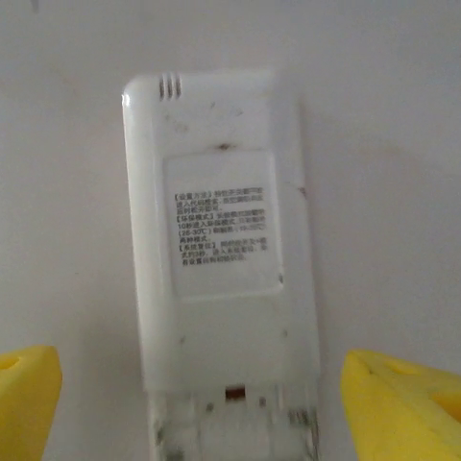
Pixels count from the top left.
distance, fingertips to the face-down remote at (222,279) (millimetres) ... 26
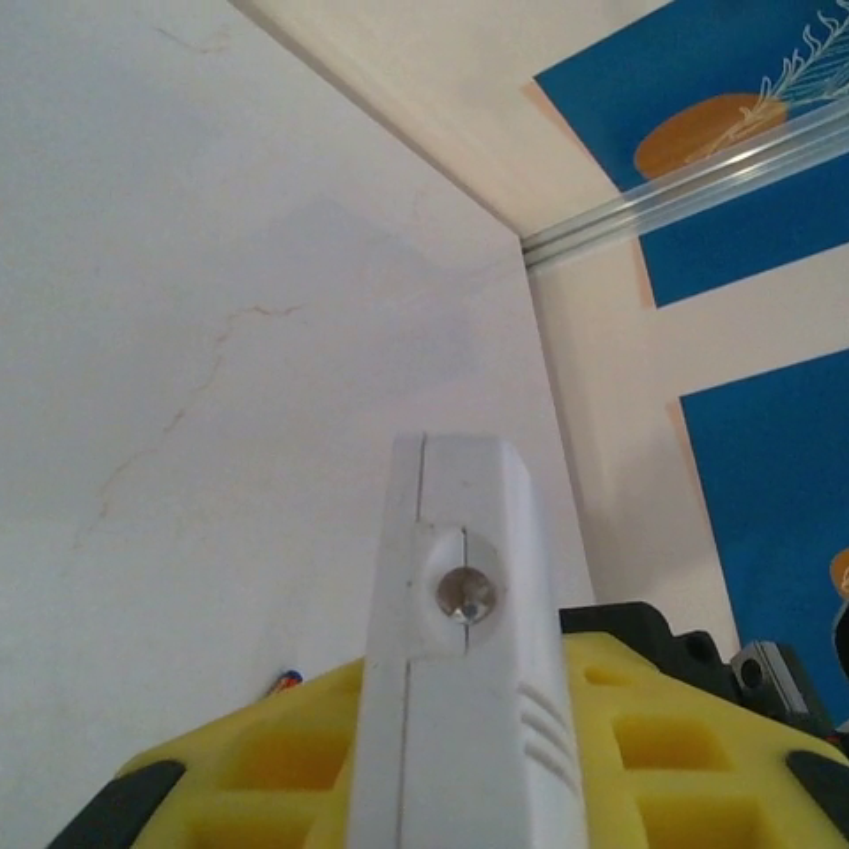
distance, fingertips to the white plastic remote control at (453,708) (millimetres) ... 41
